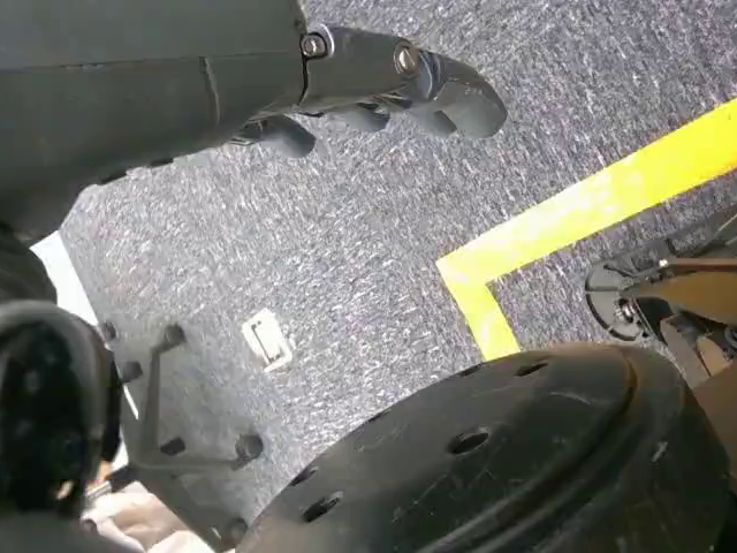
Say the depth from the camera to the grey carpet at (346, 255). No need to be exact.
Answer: It's 52 cm away.
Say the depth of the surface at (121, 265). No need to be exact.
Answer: It's 69 cm away.
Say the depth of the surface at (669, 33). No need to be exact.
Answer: It's 37 cm away.
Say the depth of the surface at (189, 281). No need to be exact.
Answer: It's 63 cm away.
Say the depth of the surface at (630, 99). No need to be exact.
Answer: It's 39 cm away.
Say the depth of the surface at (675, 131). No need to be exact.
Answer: It's 38 cm away.
